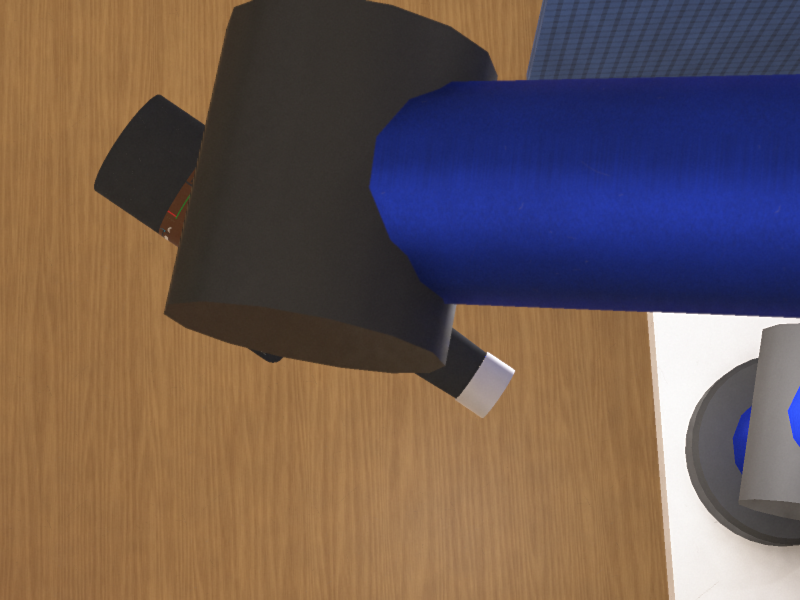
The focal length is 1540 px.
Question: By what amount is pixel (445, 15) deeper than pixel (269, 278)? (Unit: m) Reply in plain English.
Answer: Along the depth axis, pixel (445, 15) lies beyond pixel (269, 278) by 1.5 meters.

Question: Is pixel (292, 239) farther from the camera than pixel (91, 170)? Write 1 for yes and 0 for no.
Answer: 0

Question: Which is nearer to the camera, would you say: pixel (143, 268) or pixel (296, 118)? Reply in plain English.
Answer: Looking at pixel (143, 268) and pixel (296, 118), the camera sits closer to pixel (296, 118).

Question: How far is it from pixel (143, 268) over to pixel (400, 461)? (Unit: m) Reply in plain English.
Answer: A string stretched from pixel (143, 268) to pixel (400, 461) would measure 0.4 meters.

